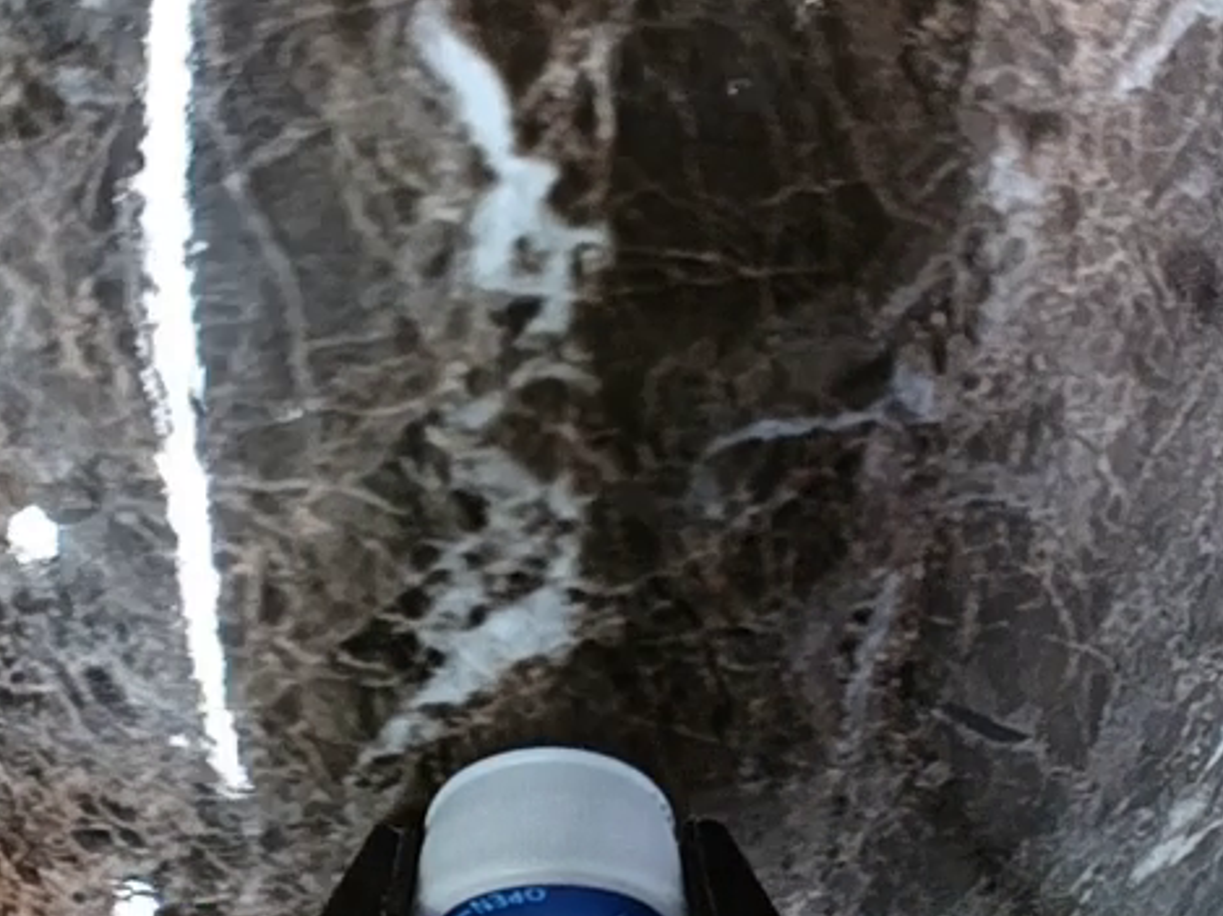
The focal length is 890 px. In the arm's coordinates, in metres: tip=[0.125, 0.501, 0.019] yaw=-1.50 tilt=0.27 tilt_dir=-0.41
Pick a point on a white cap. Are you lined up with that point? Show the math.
White cap: at (551, 904)
Spot straight below the gripper: (550, 862)
Error right in the image ≈ -0.002 m
Error up in the image ≈ 0.009 m (as if seen from straight overhead; perspective puts the point's pixel below the landing spot)
Image right, in the arm's axes = (cos(yaw), sin(yaw)) = (cos(-1.50), sin(-1.50)) = (0.071, -0.997)
Image up, in the arm's axes = (-sin(yaw), cos(yaw)) = (0.997, 0.071)
Move = error right · image right + error up · image up = -0.002 · (0.071, -0.997) + 0.009 · (0.997, 0.071) = (0.009, 0.003) m
Target = tip + move = (0.125, 0.501) + (0.009, 0.003) = (0.134, 0.504) m
Length of the move = √(0.009² + 0.003²) = 0.009 m
Lined up (within 0.02 m)? 0.009 < 0.02, so yes
